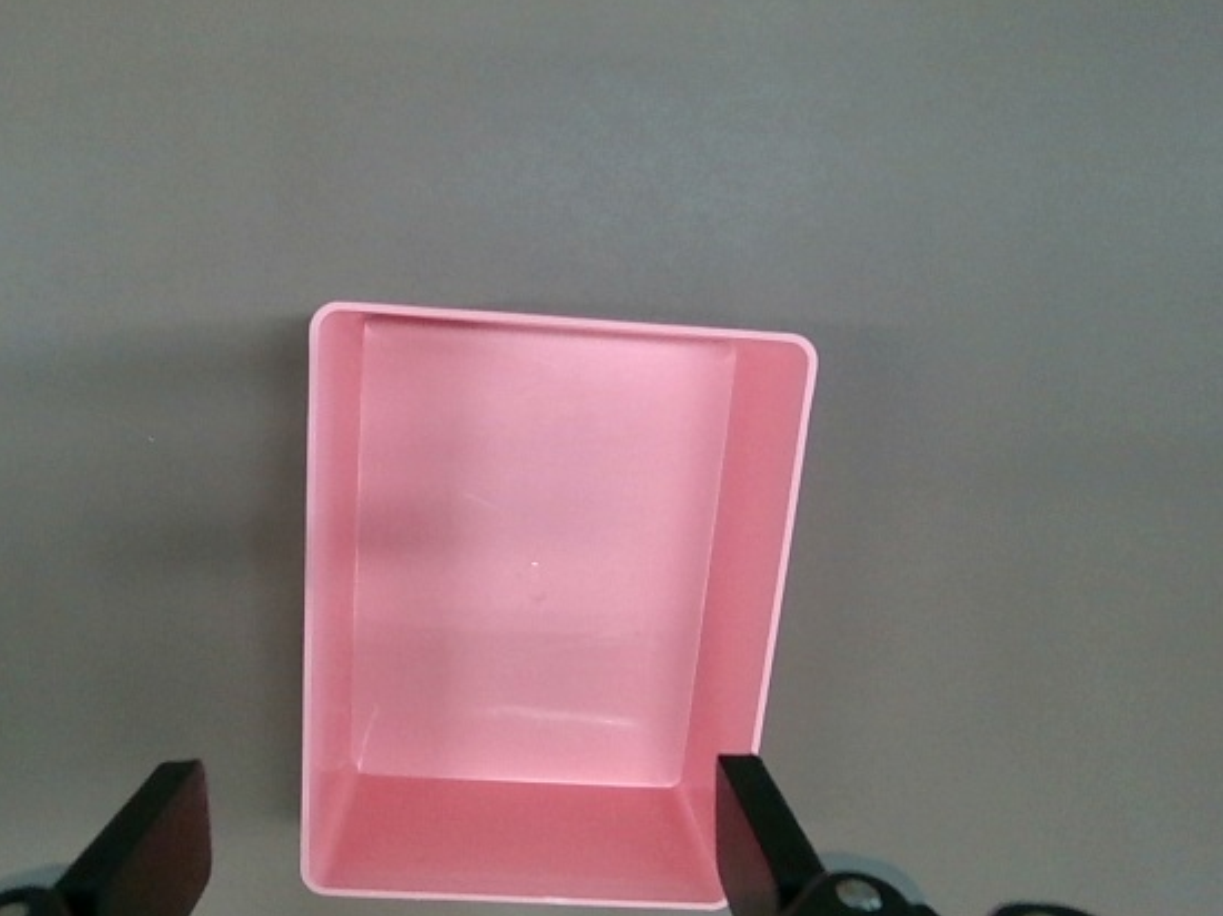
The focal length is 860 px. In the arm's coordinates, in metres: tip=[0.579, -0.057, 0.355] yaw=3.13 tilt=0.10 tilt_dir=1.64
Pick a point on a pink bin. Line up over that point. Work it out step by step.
Pink bin: pixel (550, 499)
Going straight down, the gripper lands at: (489, 430)
Error right in the picture ≈ 0.036 m
Error up in the picture ≈ -0.043 m
Picture right, in the arm's axes = (cos(yaw), sin(yaw)) = (cos(3.13), sin(3.13)) = (-1.000, 0.012)
Picture up, in the arm's axes = (-sin(yaw), cos(yaw)) = (-0.012, -1.000)
Move = error right * picture right + error up * picture up = 0.036 * (-1.000, 0.012) + (-0.043) * (-0.012, -1.000) = (-0.035, 0.043) m
Goal = tip + move = (0.579, -0.057) + (-0.035, 0.043) = (0.544, -0.014) m
Distance to move = sqrt((-0.035)^2 + 0.043^2) = 0.055 m
Lined up before the move (within 0.02 m)? 0.055 >= 0.02, so no
